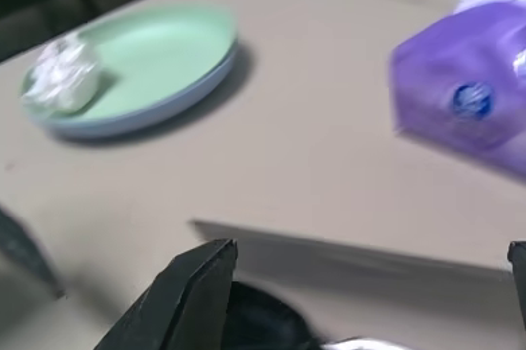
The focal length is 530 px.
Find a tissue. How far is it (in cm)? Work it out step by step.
Pixel: (65, 74)
Endpoints: (35, 64), (98, 84)
Span in pixels = sqrt((98 - 35)**2 + (84 - 64)**2) = 66 px
True span ~ 5.5 cm
Depth = focal length * true span / span in pixels = 530 * 5.5 / 66 = 44.2 cm
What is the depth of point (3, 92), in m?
0.527
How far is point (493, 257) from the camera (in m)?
0.268
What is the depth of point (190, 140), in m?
0.400
